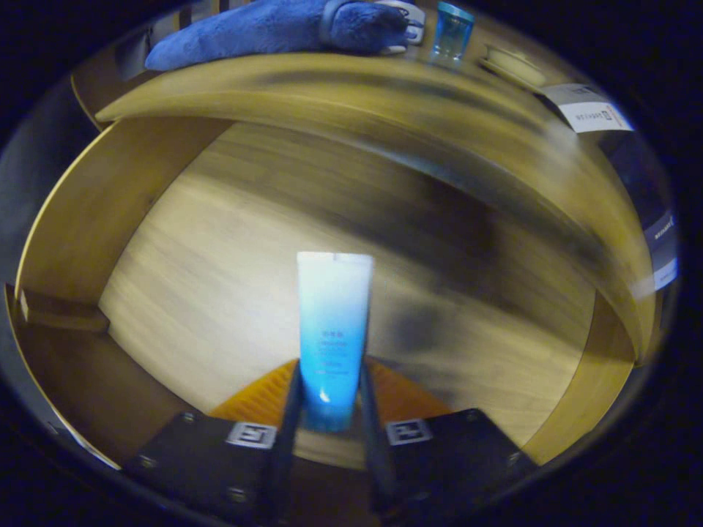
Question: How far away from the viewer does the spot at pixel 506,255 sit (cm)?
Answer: 15.9 centimetres

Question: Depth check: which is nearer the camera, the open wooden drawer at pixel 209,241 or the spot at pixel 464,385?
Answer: The spot at pixel 464,385

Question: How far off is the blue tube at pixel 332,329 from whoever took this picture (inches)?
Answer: 4.4 inches

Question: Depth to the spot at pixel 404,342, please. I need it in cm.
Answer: 14.5 centimetres

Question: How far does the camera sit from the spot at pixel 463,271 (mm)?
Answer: 156 millimetres

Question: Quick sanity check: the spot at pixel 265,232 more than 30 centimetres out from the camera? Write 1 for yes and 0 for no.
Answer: 0

